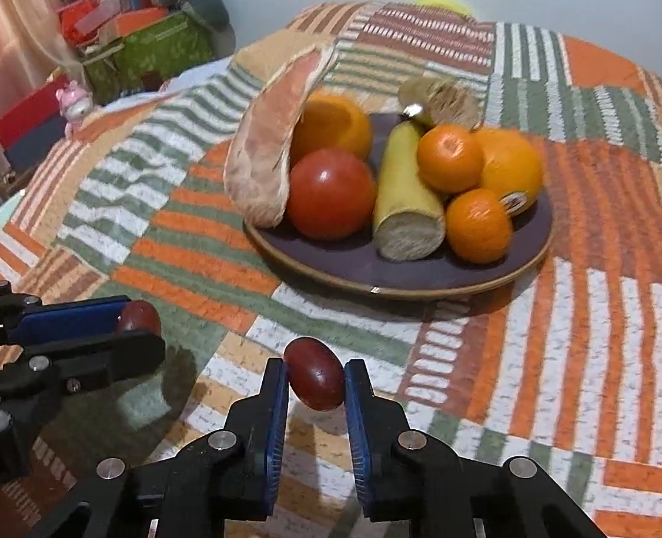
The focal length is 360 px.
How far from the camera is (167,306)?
0.607 ft

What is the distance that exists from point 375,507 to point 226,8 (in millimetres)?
1705

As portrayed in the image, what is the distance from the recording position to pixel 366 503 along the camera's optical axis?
67 mm

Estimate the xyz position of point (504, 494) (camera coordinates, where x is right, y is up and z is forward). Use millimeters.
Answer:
(38, -47, 60)

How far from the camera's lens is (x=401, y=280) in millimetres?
168

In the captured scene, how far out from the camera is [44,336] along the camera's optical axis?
10.7 cm

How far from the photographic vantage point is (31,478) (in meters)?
0.114

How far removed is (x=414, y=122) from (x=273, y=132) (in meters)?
0.103

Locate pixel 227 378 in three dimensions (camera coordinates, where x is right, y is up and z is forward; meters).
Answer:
(-0.047, -0.050, 0.156)

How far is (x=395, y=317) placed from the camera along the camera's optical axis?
168 millimetres

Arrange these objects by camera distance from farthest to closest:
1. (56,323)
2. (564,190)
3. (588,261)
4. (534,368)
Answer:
1. (564,190)
2. (588,261)
3. (534,368)
4. (56,323)

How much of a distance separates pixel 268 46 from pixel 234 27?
1215 millimetres

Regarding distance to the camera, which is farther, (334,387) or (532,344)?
(532,344)

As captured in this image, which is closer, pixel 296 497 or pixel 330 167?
pixel 296 497

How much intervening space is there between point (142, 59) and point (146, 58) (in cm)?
1.7

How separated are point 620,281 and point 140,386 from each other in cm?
26.9

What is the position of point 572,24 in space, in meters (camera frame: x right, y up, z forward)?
(0.792, 0.792, 0.775)

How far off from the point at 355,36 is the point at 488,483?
0.493m

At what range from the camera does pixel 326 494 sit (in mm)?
119

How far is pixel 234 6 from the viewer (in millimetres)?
1204

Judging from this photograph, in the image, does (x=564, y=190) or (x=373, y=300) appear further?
(x=564, y=190)

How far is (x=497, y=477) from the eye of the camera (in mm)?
66

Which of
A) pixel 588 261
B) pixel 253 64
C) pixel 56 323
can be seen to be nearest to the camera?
pixel 56 323
